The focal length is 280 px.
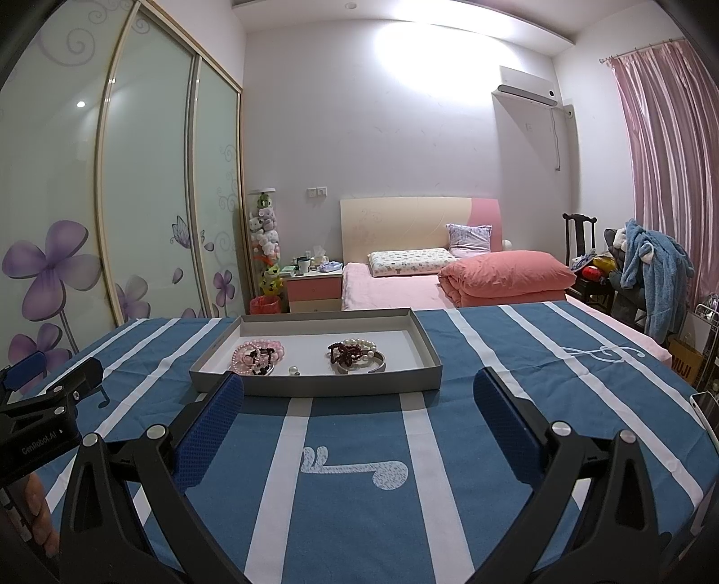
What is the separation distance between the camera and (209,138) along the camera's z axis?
1569mm

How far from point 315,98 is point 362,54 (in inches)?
26.35

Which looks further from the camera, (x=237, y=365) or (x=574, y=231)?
(x=574, y=231)

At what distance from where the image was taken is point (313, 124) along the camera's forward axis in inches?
83.39

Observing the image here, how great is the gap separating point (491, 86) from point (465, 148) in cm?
84.9

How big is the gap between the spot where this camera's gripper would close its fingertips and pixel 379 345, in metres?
0.317

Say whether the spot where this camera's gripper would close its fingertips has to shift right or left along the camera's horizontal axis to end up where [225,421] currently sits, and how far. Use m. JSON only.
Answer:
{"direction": "left", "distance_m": 0.050}

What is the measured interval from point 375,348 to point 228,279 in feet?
6.251

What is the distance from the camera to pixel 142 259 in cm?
102.4

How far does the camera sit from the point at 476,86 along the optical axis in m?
2.006

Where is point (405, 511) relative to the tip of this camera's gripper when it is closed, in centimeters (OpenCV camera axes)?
(3.5, 13.6, 3.6)

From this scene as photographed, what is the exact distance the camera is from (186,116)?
1250mm

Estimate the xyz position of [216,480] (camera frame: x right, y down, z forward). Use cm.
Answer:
(-13.1, 17.4, 18.6)

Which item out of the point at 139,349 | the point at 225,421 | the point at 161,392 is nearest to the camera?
the point at 225,421

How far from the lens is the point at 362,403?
30.4 cm

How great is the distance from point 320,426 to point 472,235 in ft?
7.562

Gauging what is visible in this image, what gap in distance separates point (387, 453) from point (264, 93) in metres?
2.826

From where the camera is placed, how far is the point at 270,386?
309mm

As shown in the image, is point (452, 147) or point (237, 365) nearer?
point (237, 365)

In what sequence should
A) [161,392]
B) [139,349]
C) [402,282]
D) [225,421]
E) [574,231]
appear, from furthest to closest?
[574,231]
[402,282]
[139,349]
[161,392]
[225,421]

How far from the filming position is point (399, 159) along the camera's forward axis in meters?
2.232

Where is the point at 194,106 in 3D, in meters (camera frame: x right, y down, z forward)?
(-1.064, -1.197, 1.255)

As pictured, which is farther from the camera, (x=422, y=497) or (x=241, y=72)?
(x=241, y=72)

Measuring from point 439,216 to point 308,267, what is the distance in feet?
3.978

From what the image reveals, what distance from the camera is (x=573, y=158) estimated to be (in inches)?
84.38

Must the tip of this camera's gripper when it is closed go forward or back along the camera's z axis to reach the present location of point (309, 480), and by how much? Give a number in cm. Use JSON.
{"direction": "forward", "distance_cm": 7.0}

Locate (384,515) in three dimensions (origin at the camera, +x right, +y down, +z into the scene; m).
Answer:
(0.019, 0.174, 0.163)
